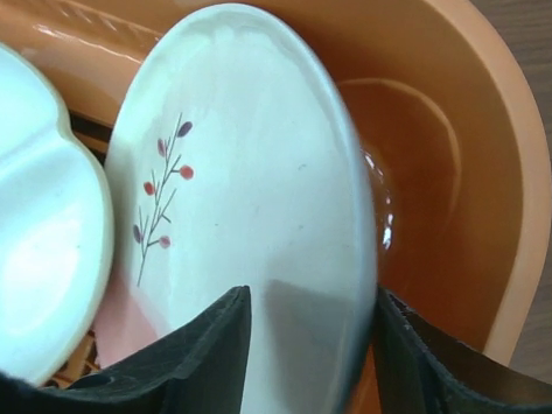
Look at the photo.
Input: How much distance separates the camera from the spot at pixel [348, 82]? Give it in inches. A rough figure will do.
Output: 8 inches
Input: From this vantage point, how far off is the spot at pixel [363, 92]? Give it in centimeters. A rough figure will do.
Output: 21 centimeters
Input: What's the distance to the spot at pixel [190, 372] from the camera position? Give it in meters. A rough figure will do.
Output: 0.08 meters
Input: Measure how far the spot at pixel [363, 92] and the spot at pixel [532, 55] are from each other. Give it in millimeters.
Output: 149 millimeters
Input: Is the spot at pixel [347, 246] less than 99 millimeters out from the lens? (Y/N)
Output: N
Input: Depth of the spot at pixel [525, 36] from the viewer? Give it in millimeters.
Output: 283 millimeters
